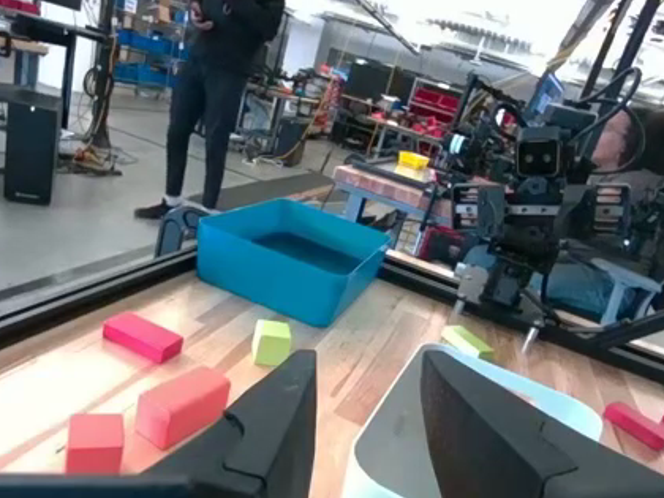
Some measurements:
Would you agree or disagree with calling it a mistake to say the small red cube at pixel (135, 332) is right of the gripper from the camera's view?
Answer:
agree
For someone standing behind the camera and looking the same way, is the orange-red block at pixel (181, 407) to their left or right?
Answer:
left
